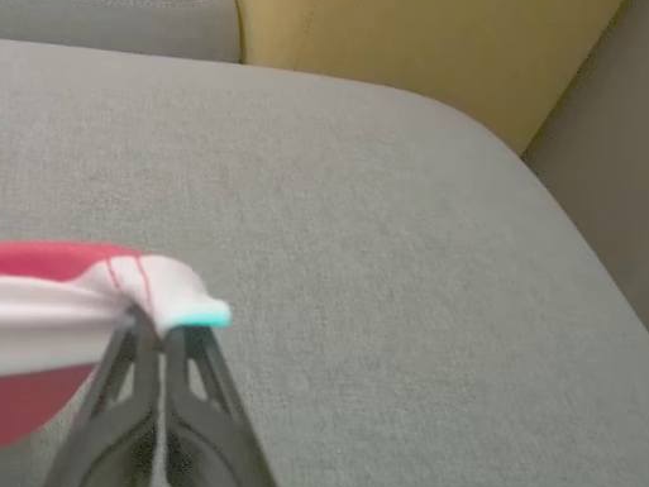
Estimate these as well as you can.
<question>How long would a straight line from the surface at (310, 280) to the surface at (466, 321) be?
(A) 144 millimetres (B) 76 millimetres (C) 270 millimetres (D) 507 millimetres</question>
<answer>(B)</answer>
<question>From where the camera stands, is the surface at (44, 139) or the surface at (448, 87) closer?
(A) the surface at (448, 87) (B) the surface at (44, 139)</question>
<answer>(B)</answer>
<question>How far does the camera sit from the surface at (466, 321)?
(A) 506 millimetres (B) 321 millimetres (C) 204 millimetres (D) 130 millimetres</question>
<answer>(B)</answer>
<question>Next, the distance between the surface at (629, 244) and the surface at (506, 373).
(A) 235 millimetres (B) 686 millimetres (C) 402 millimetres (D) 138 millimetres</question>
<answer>(C)</answer>
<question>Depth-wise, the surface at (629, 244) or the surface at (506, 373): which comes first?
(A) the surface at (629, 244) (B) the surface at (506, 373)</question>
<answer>(B)</answer>
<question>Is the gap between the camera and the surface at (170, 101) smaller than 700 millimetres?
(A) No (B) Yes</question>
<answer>(B)</answer>
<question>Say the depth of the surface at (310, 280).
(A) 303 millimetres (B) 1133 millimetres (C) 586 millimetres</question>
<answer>(A)</answer>
